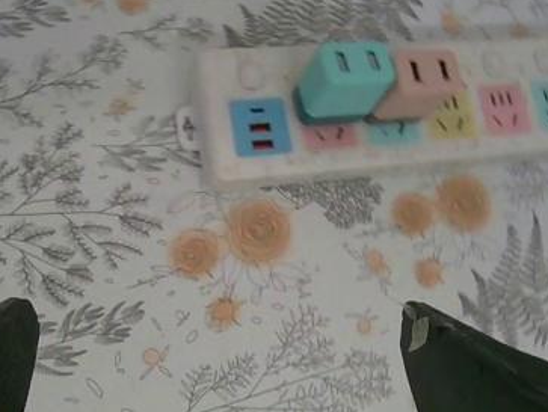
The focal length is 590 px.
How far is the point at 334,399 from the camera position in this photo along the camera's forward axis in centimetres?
35.6

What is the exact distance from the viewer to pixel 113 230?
1.093 feet

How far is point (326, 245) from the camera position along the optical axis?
0.375m

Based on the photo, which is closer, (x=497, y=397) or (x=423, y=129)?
(x=497, y=397)

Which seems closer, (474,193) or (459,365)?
(459,365)

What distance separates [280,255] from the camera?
14.31 inches

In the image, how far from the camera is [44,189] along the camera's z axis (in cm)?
32.5

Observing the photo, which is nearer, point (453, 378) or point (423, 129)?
point (453, 378)

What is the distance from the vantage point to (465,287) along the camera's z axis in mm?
402

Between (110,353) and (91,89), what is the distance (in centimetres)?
15.5

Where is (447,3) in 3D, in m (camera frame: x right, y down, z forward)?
(0.123, -0.144, 0.445)

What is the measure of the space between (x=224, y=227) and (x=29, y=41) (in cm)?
15.9

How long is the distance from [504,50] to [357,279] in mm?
183

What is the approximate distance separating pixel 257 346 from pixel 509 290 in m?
0.182

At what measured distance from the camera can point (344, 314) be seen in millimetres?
369

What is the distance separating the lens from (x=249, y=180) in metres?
0.342

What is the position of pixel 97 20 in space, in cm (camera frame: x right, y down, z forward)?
(-10.8, -11.3, 35.6)

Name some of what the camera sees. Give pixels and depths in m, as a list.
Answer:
- teal plug (346, 77): 0.313 m
- pink plug (427, 77): 0.332 m
- white power strip (258, 127): 0.343 m
